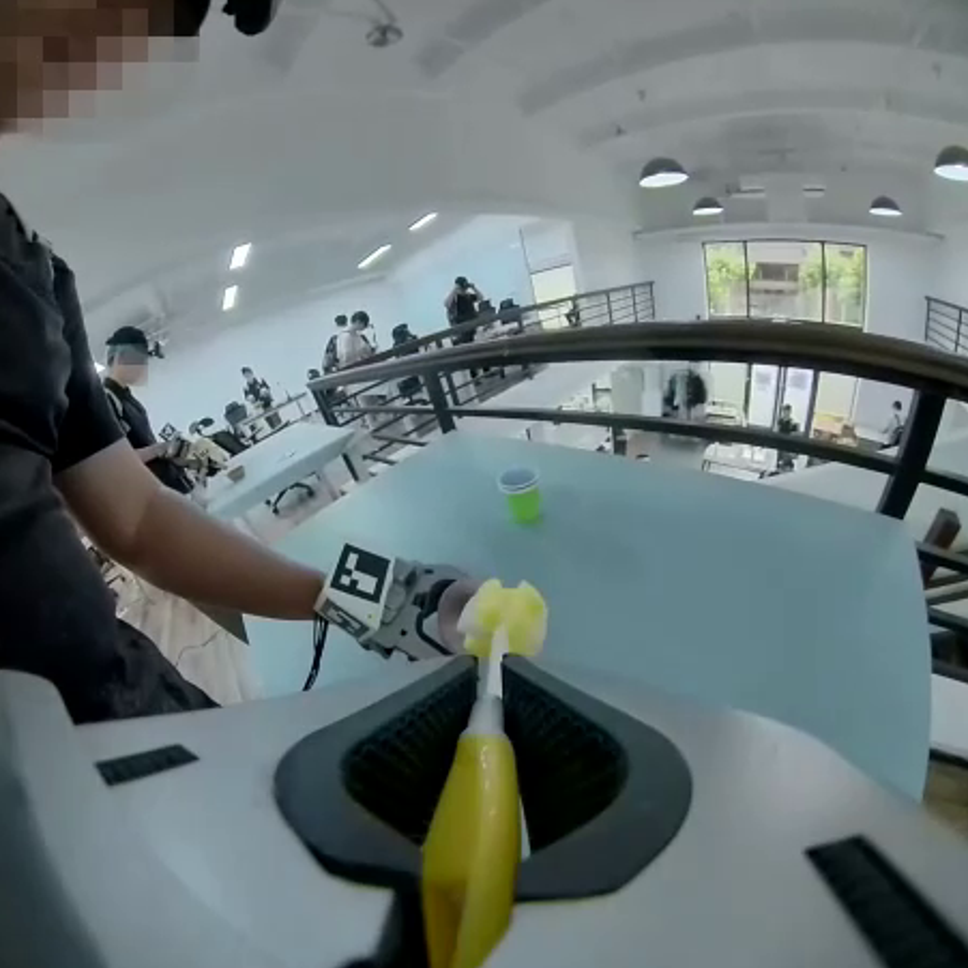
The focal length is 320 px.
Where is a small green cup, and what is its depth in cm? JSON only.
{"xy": [520, 499], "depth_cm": 54.0}
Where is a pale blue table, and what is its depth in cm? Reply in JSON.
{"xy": [726, 578], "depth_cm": 37.8}
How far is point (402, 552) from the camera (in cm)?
59.5
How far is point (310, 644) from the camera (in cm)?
44.8
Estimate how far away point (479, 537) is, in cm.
57.9
